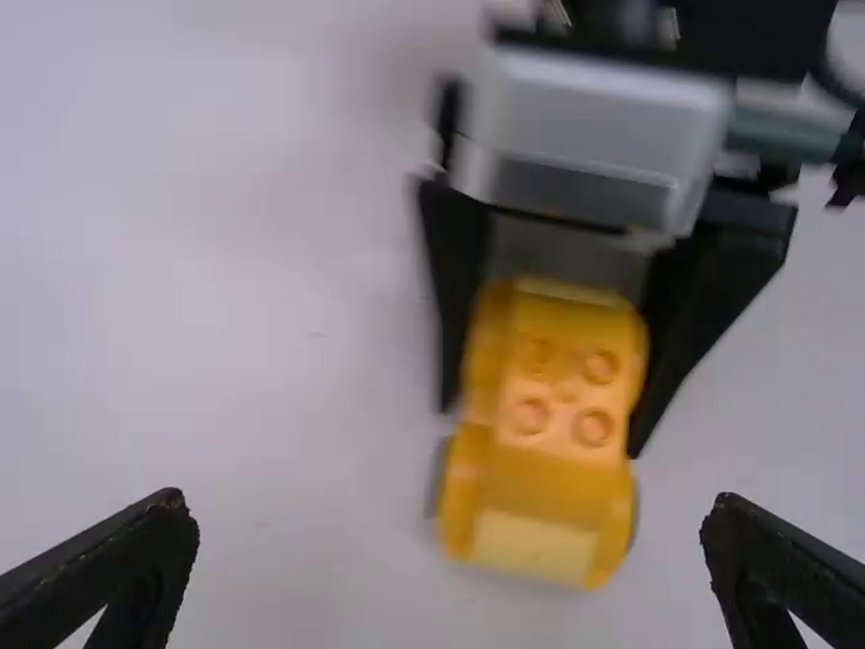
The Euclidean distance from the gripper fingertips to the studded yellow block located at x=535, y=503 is 5.6cm.
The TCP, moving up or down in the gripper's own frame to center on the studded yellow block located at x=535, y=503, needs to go 3.3cm down.
